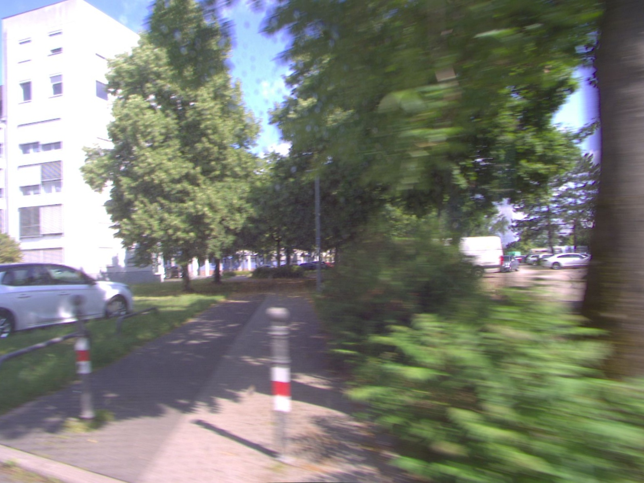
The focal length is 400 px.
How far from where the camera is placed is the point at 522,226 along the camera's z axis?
212 ft

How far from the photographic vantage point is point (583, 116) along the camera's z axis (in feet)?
8.07

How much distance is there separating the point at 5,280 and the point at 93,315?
1764 millimetres

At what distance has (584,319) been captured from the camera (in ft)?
27.1

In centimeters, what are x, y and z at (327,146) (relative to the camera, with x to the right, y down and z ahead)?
(4, -67, 289)

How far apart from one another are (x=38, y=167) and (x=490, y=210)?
31478mm

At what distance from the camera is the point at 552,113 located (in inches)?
104

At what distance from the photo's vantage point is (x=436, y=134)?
320 centimetres

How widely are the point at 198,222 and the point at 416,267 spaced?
12.5 m

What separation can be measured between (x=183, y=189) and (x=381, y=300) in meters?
14.5

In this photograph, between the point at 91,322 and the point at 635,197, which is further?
the point at 91,322

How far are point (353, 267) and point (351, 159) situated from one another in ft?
8.17

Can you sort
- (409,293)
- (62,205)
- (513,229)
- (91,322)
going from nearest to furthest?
(409,293)
(91,322)
(62,205)
(513,229)

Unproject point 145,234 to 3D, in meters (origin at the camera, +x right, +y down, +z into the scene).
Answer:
(-7.26, -0.29, 16.06)

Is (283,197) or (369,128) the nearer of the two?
(369,128)

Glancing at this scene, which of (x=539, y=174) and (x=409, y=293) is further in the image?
(x=539, y=174)

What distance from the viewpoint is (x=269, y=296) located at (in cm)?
1378

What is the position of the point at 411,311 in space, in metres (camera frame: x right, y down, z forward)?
(1.21, 0.91, 5.37)

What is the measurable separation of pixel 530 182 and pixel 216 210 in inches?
528

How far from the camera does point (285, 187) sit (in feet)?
55.5

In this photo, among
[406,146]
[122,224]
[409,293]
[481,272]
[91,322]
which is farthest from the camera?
[122,224]

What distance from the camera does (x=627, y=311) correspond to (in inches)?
87.4

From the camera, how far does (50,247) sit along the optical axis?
28.9 metres
